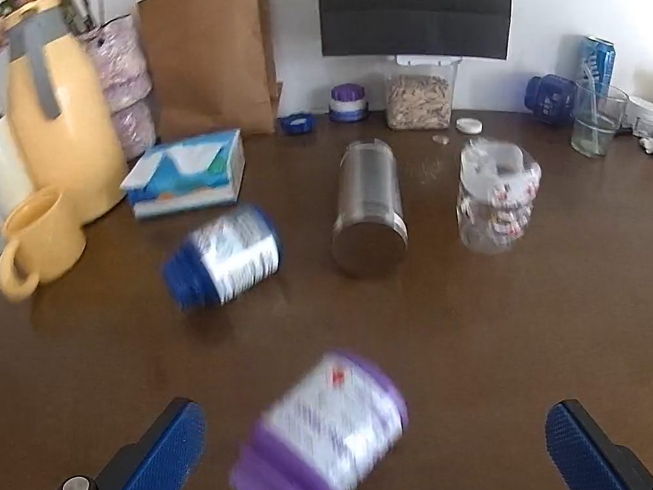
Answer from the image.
In a top-bottom mirrored copy of this photo, which side shows the blue-capped bottle @ x=227, y=252, left or right? -> Left.
Switching this landscape shot to portrait by rotating it 90 degrees to the left, is the steel tumbler below or above the yellow jug? -> Above.
If this photo were printed on thin paper and viewed from the printed side, on which side would the yellow mug be: right or left? -> Left.
If you cut the photo in half but wanted to keep the yellow mug, which half would you keep, right or left? -> Left.
One person says the blue-capped bottle @ x=227, y=252 is left of the yellow jug in the camera view; another says right. Which word did the correct person use: left or right? -> Right.
Using a depth slice that isolates whichever of the purple bottle @ x=328, y=436 and the yellow jug is nearer, would the slice contain the yellow jug? -> No.
